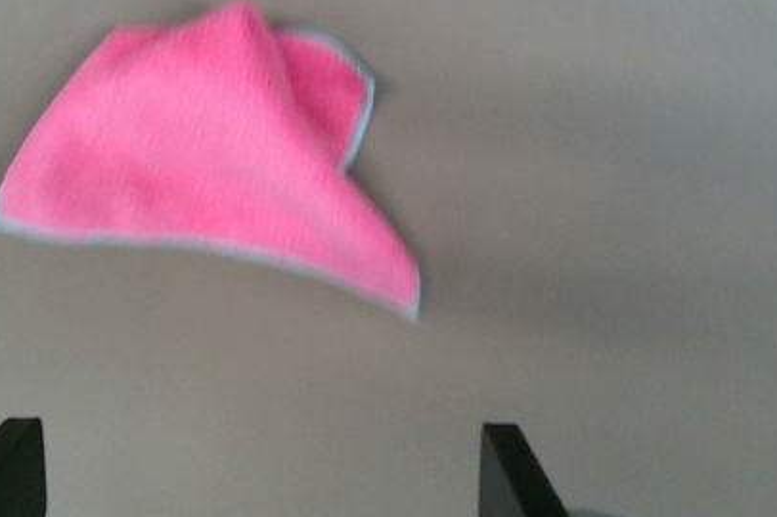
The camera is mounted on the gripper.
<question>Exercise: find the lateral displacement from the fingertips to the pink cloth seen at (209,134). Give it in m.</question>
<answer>left by 0.038</answer>
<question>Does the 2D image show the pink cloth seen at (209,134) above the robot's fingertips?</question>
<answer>yes</answer>
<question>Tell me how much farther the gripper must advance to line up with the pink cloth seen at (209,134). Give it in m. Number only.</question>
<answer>0.185</answer>
